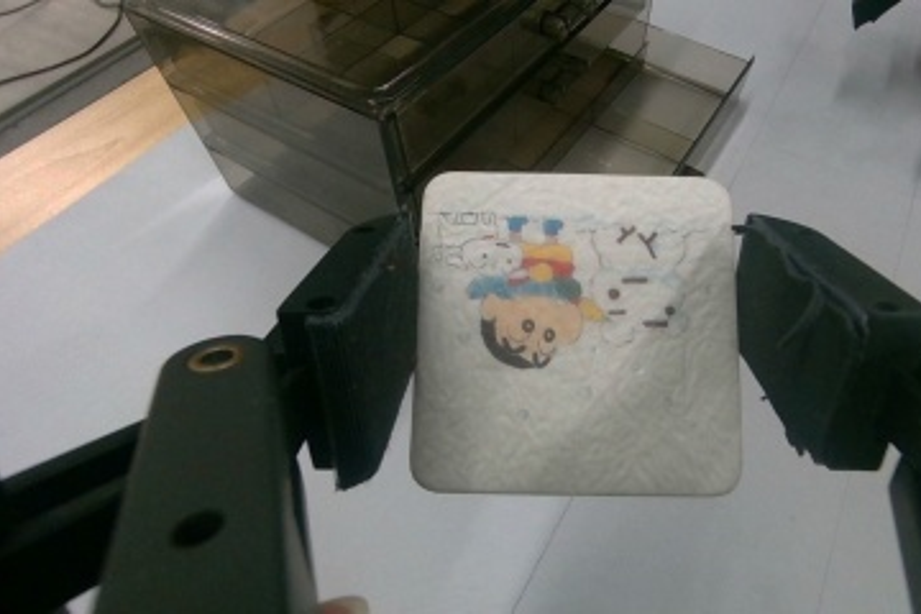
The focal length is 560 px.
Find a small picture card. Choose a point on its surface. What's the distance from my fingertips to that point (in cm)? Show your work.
Where the fingertips would meet: pixel (564, 283), depth ≈ 10.8 cm
Small picture card: pixel (579, 364), depth ≈ 8.6 cm
Forward = object depth - fingertip depth = 8.6 - 10.8 = -2.2 cm
Right of the fingertips ≈ 0.1 cm
Down from the fingertips ≈ 1.3 cm
Total distance = sqrt(forward^2 + right^2 + down^2) = sqrt((-2.2)^2 + 0.1^2 + 1.3^2) = 2.6 cm
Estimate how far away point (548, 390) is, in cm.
8.5
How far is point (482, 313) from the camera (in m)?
0.09
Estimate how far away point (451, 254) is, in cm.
8.9
